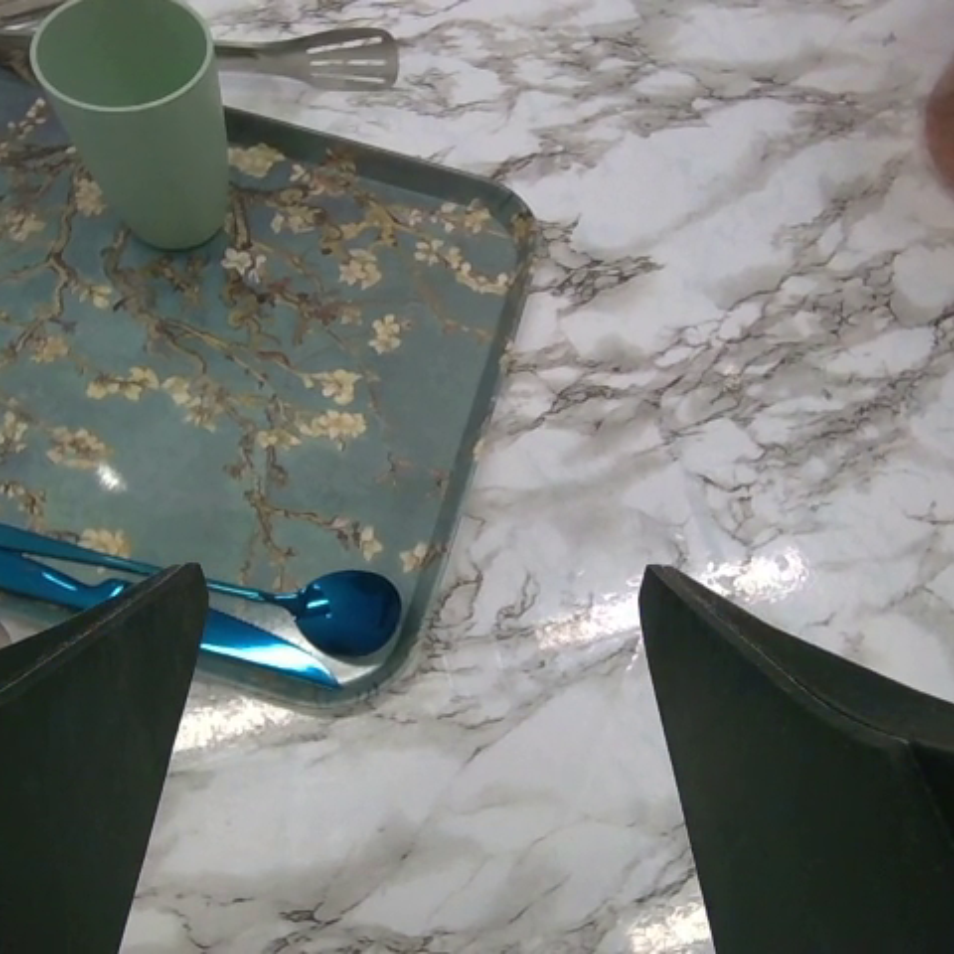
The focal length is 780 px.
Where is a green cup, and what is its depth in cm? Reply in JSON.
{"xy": [124, 68], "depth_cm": 37.5}
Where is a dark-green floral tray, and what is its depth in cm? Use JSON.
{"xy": [257, 406], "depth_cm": 39.8}
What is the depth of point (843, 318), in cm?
45.1
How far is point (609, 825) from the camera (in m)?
0.343
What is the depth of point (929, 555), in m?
0.400
